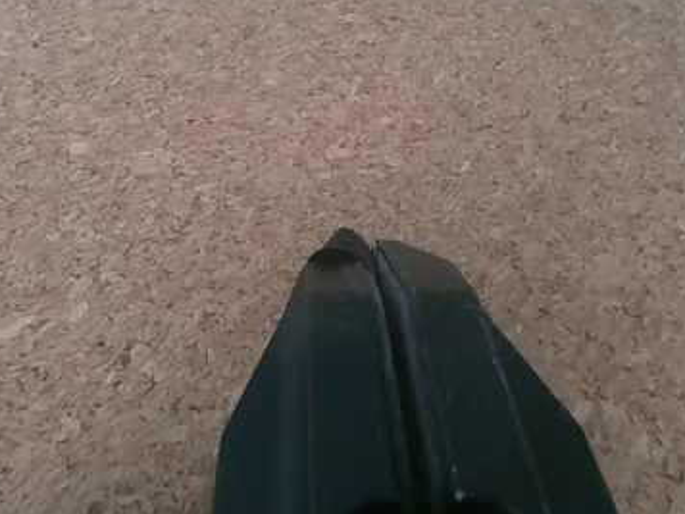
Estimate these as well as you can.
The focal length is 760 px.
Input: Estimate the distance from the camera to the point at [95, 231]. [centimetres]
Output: 11.2 cm
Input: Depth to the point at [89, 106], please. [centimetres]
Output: 12.9 cm
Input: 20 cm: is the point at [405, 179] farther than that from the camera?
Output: nope
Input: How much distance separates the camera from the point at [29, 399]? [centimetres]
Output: 9.5 cm
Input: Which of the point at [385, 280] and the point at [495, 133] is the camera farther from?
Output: the point at [495, 133]
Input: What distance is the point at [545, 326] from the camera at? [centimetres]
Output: 10.5 cm
